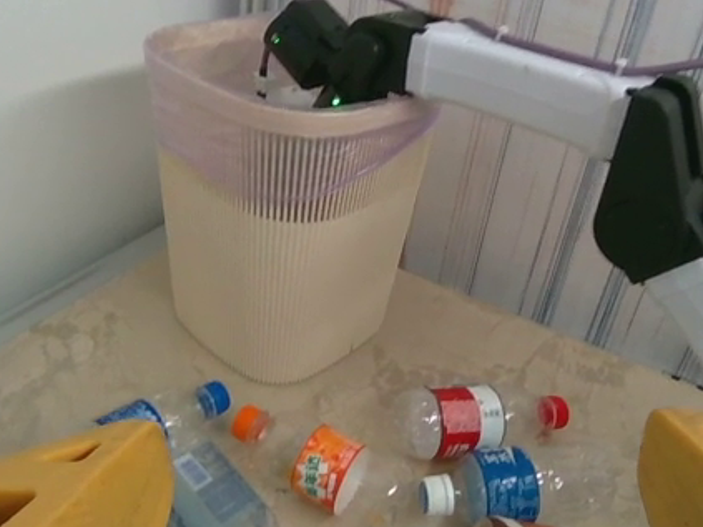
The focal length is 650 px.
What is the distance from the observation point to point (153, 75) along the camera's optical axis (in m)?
0.553

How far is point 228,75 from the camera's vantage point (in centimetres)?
68.6

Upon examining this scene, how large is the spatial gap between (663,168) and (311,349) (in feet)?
1.247

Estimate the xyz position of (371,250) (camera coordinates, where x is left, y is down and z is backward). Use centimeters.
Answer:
(-2.0, -1.4, -62.9)

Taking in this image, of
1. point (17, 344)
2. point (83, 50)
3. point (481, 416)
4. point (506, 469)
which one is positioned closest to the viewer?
point (506, 469)

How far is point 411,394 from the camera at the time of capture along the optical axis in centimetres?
59.0

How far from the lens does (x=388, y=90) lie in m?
0.525

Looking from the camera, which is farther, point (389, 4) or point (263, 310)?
point (389, 4)

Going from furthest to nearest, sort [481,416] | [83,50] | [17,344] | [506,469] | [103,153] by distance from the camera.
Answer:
[103,153]
[83,50]
[17,344]
[481,416]
[506,469]

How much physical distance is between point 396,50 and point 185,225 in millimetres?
261

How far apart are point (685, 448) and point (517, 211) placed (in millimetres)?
766

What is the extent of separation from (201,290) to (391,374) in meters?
0.215

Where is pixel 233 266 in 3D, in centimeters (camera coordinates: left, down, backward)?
(10.5, 0.2, -59.3)

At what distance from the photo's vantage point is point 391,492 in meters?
0.577

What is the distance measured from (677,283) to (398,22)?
0.286m

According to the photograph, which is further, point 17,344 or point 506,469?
point 17,344

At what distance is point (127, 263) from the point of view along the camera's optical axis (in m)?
0.845

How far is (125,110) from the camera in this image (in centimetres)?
82.7

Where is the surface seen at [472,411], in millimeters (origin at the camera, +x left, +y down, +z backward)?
(-107, 129, -576)

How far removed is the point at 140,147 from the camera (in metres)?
0.875

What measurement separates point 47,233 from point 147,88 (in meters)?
0.218

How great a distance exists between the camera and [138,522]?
0.294ft

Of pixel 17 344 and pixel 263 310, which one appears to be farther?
pixel 17 344
